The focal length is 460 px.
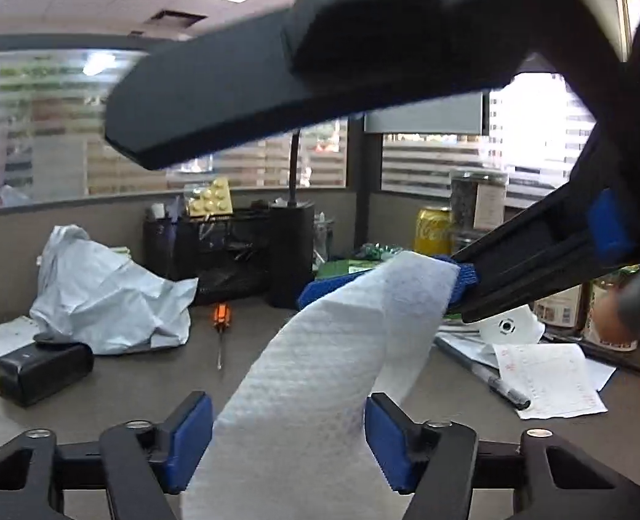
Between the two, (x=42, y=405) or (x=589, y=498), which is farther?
(x=42, y=405)

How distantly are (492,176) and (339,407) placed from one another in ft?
1.691

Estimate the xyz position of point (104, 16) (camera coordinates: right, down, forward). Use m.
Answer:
(-2.143, -2.551, 3.876)

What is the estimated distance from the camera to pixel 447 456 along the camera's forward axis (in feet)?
0.278

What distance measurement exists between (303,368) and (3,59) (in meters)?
0.532

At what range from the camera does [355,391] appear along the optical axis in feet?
0.434

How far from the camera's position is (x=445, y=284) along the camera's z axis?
13.2 centimetres

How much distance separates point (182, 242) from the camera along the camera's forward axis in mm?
523

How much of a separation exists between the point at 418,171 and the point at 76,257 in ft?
1.835

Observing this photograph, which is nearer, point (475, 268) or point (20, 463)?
point (20, 463)

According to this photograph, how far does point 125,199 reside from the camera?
54.2 centimetres

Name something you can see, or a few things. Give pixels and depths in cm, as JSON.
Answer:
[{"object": "white paper towel", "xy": [312, 378], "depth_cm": 13.1}]

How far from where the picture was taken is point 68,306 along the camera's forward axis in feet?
1.190

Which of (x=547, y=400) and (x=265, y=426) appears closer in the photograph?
(x=265, y=426)

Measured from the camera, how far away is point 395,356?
135mm

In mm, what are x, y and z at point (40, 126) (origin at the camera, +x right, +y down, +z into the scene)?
(-329, -167, 462)

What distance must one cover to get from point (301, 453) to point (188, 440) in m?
0.042

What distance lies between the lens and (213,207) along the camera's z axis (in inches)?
24.36
